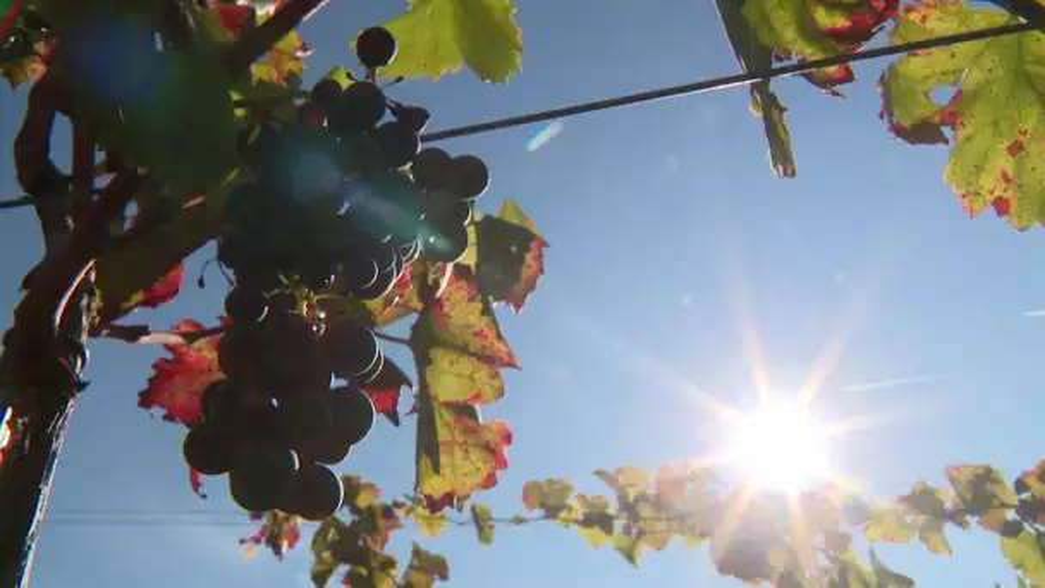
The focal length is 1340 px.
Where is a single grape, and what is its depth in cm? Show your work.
Pixel: (262, 475)
Edges: (248, 509), (274, 441)
Span in the image = √((274 − 248)² + (509 − 441)²) = 73 px
Physical span ≈ 1.5 cm
Depth = focal length × physical span / span in the image = 1340 × 1.5 / 73 = 27.5 cm
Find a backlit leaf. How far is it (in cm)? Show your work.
Pixel: (509, 255)
Edges: (507, 200), (516, 312)
Span in the image = √((516 − 507)² + (312 − 200)²) = 112 px
Physical span ≈ 3.5 cm
Depth = focal length × physical span / span in the image = 1340 × 3.5 / 112 = 41.9 cm
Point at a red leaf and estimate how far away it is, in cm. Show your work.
Pixel: (183, 377)
Edges: (164, 418), (201, 325)
Span in the image = √((201 − 164)² + (418 − 325)²) = 100 px
Physical span ≈ 2.8 cm
Depth = focal length × physical span / span in the image = 1340 × 2.8 / 100 = 37.5 cm
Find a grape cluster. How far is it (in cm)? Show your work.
Pixel: (318, 245)
Edges: (246, 509), (391, 35)
Span in the image = √((391 − 246)² + (509 − 35)²) = 496 px
Physical span ≈ 10.7 cm
Depth = focal length × physical span / span in the image = 1340 × 10.7 / 496 = 28.9 cm
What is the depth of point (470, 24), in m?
0.385
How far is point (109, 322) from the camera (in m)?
0.303
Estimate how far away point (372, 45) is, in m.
0.322
